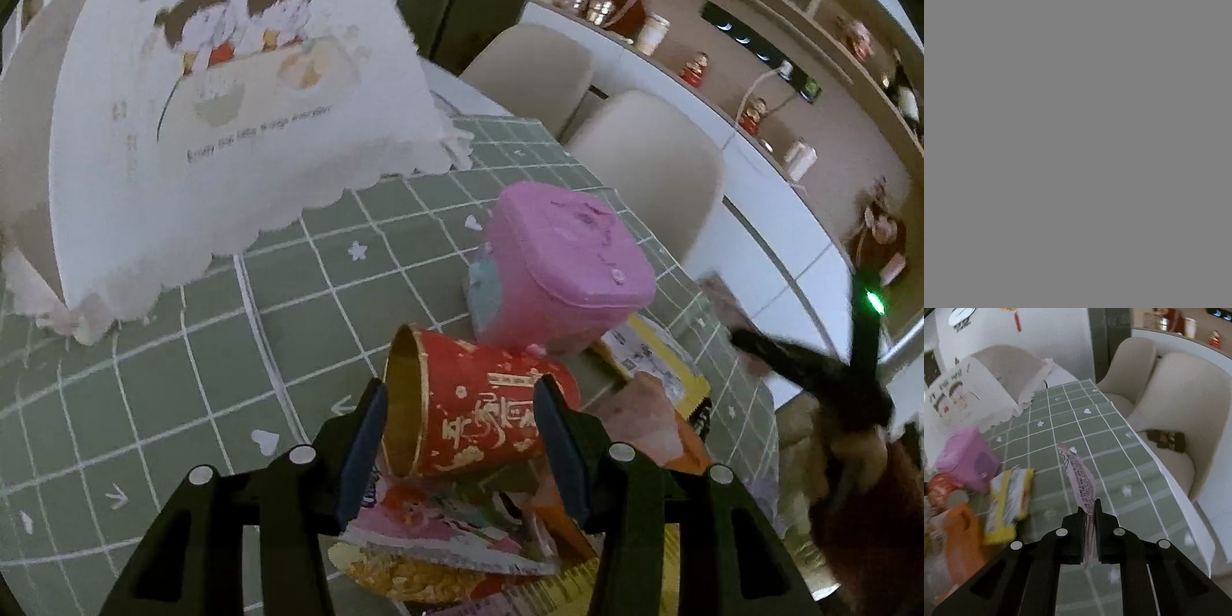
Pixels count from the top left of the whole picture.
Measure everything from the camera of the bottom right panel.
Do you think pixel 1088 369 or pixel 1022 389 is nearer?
pixel 1022 389

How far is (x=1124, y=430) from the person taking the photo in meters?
0.240

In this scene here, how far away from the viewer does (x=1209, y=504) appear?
62.9cm

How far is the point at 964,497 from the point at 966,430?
130 mm

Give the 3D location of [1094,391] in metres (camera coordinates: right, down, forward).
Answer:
(0.040, -0.181, 0.344)

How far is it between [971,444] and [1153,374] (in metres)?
0.704

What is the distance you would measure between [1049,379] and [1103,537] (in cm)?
53.0

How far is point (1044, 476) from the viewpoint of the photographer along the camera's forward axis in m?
0.208

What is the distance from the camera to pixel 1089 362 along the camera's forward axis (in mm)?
1633

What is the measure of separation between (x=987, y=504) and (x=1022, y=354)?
58.3 centimetres

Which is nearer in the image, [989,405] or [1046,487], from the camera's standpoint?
[1046,487]

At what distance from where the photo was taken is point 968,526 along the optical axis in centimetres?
12.6

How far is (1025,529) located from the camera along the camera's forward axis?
163 millimetres

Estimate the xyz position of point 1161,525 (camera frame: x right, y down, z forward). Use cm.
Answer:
(9.5, 7.3, 13.8)

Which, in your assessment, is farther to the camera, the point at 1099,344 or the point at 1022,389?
the point at 1099,344

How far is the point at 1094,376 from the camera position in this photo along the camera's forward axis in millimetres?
1821

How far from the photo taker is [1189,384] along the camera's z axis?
41.2 cm

